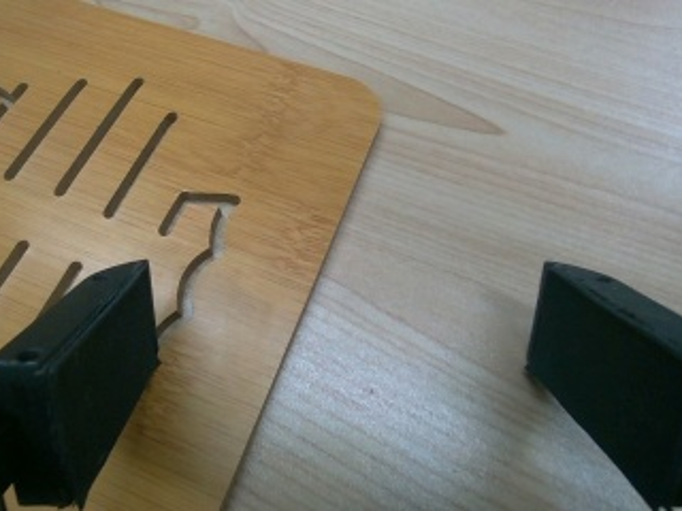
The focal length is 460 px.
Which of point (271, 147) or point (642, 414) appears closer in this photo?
point (642, 414)

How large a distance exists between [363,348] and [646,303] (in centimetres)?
5.3

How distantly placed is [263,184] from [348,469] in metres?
0.068

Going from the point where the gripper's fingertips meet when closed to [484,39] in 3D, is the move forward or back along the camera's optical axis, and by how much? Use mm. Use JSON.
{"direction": "forward", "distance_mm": 33}

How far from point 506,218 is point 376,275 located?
0.037 m

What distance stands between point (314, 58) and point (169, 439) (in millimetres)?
111

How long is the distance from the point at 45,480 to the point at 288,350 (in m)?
0.053

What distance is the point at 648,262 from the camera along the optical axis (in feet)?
0.384

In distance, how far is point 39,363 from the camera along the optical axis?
0.177 feet

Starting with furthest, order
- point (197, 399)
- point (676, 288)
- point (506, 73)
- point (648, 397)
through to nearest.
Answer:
point (506, 73) > point (676, 288) > point (197, 399) > point (648, 397)

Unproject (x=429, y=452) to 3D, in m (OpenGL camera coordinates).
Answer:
(0.018, -0.040, -0.096)

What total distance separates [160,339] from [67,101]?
0.076 meters

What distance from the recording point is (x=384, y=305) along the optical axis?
0.108 metres

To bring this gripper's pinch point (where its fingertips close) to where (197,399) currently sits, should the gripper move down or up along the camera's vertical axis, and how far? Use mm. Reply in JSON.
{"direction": "down", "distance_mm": 24}

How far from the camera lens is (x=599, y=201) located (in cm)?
12.4

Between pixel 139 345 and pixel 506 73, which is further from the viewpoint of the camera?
pixel 506 73

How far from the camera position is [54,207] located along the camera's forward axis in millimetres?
111

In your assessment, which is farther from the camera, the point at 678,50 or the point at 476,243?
the point at 678,50

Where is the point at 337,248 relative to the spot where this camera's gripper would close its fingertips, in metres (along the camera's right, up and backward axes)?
(0.000, 0.008, -0.001)

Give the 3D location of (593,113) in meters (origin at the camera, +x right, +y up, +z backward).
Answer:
(0.070, 0.040, -0.135)

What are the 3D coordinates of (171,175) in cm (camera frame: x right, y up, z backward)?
(-4.3, 2.1, -11.5)

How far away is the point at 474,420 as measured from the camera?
0.099 metres

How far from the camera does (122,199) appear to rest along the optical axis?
11.3cm

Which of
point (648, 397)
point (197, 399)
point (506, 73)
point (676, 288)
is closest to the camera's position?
point (648, 397)

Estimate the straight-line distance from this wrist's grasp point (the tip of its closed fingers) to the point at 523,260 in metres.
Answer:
0.044

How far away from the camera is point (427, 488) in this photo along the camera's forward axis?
0.093 metres

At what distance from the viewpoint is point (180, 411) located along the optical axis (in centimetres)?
9.3
